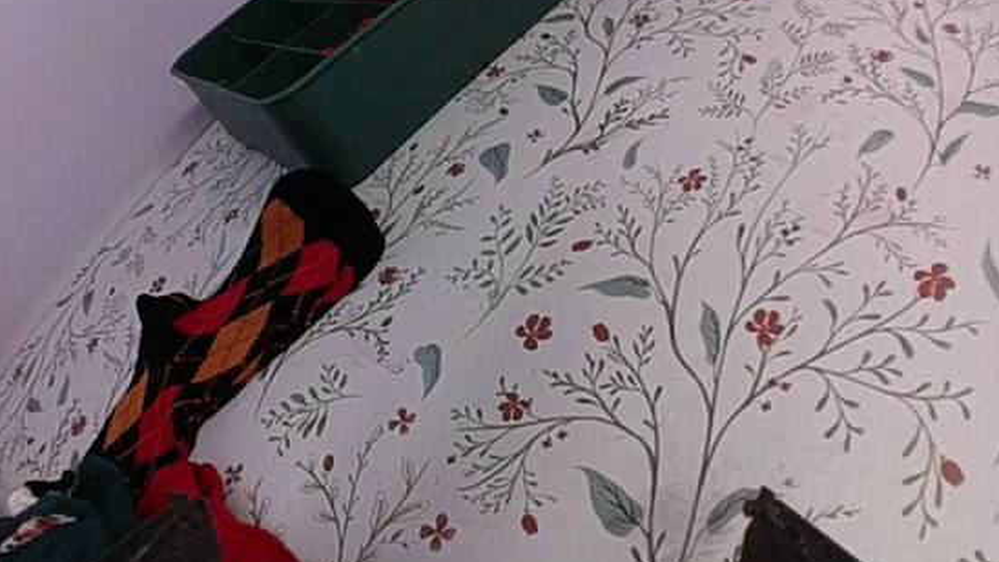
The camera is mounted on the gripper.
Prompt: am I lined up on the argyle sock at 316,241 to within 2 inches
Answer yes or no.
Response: no

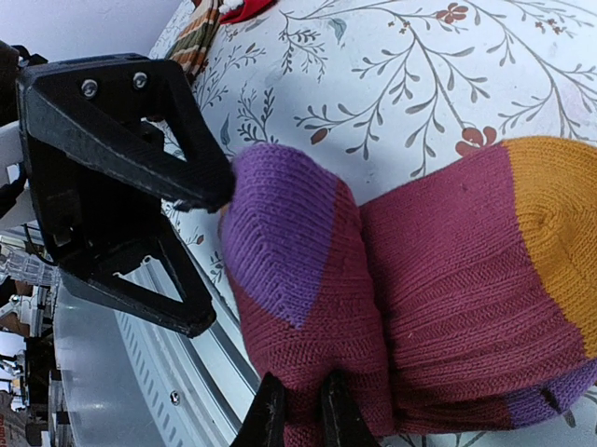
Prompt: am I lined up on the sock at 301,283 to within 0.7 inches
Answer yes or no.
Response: no

